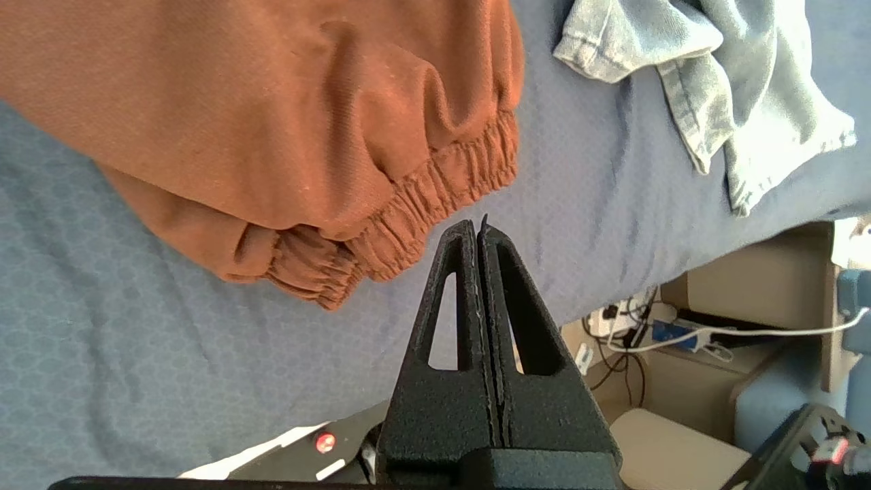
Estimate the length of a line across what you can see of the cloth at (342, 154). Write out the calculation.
Real size ≈ 17.2 cm
Endpoints: (85, 154), (515, 154)
Apparent size = 515 − 85 = 430 px
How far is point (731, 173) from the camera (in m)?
0.474
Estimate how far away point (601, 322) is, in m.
1.217
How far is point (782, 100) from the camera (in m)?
0.508
